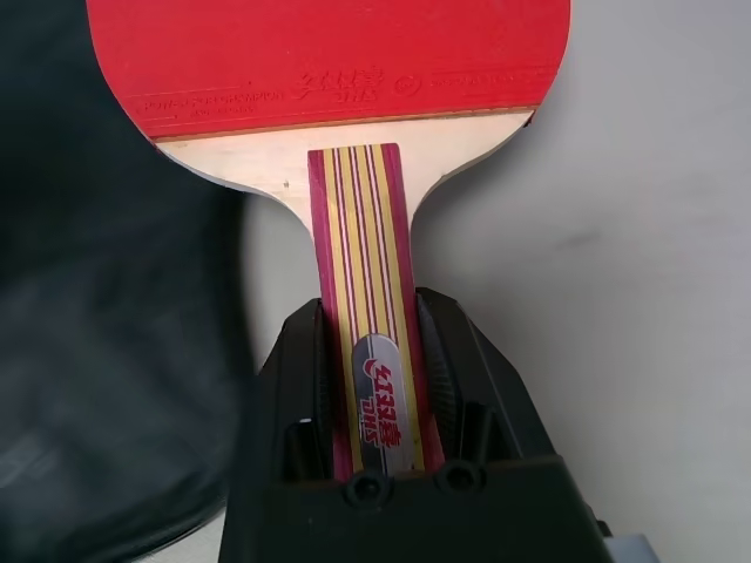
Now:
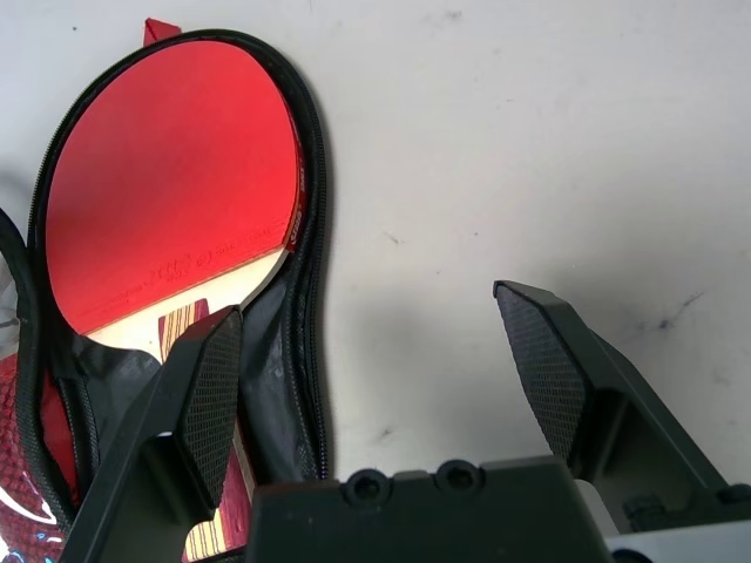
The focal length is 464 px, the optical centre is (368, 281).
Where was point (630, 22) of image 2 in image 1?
out of view
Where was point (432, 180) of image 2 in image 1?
hidden
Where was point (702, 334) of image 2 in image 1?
[617, 241]
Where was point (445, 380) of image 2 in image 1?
hidden
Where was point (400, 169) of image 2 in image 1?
hidden
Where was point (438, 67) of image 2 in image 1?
out of view
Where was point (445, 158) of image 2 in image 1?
hidden
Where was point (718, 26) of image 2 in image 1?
out of view
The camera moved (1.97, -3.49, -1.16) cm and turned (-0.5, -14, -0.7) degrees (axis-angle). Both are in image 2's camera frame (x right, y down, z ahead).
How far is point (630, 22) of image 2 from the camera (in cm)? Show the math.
In image 1: out of view, so can't triangulate
Depth ≈ 19.0 cm
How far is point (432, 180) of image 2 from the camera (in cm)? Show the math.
In image 1: hidden, so can't triangulate
Depth ≈ 20.3 cm
